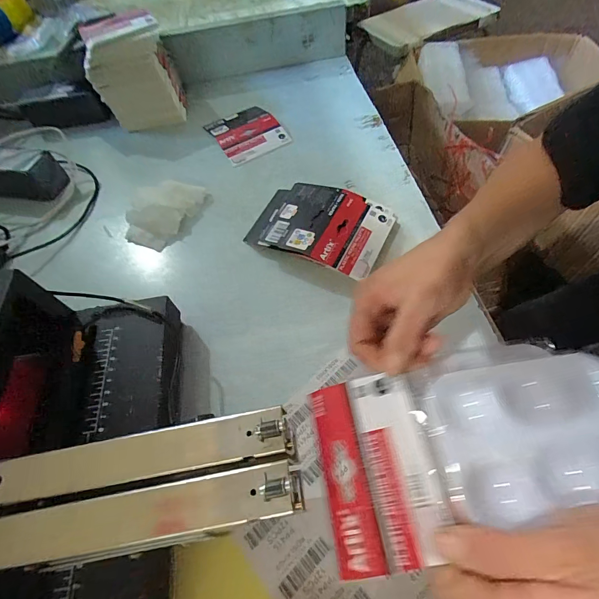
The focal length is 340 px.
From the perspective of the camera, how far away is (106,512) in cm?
19.3

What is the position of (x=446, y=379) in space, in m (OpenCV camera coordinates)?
(0.093, 0.050, 0.215)

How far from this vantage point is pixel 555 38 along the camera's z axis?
966mm

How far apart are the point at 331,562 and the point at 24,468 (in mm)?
212

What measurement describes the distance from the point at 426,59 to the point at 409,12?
0.255m

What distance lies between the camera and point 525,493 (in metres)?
0.181

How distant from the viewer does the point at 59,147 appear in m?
0.556

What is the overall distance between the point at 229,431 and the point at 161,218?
323mm

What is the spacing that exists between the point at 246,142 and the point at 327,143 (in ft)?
0.410

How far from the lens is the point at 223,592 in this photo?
0.255 meters

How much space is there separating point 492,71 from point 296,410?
1184 millimetres

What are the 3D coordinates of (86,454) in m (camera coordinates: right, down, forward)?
(-0.126, 0.091, 0.210)

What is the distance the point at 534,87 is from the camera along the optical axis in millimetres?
997

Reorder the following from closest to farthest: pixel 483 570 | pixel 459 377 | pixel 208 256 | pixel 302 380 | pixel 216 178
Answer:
pixel 483 570 → pixel 459 377 → pixel 302 380 → pixel 208 256 → pixel 216 178

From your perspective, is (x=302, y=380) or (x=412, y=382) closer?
(x=412, y=382)

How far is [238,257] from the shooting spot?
417 mm

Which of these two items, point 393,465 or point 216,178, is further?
point 216,178

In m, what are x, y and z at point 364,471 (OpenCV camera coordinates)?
(0.038, 0.099, 0.201)

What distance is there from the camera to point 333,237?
1.232 ft

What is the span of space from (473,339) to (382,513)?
20.5 cm

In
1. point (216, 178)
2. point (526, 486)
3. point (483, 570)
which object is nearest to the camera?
point (483, 570)

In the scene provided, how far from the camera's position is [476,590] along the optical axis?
6.24 inches

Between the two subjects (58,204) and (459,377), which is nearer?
(459,377)
